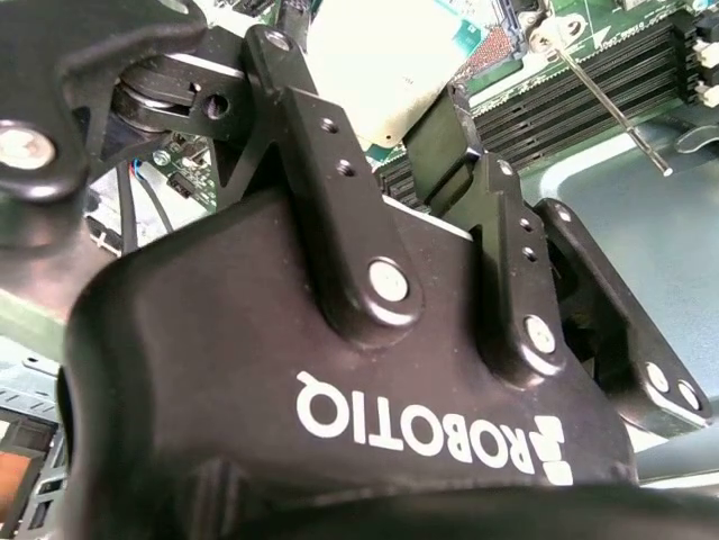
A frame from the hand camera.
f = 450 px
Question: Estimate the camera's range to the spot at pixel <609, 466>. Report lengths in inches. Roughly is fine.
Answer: It's 3 inches away.

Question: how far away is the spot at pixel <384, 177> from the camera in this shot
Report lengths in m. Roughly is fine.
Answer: 0.23 meters or so.

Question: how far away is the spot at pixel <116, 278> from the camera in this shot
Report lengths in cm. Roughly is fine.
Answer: 6 centimeters, roughly.

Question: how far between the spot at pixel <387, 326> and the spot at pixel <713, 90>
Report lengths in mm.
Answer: Around 216 millimeters.

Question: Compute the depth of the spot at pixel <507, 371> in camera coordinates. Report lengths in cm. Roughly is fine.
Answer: Roughly 8 centimeters.

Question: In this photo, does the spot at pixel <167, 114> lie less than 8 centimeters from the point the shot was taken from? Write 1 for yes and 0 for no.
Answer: 0

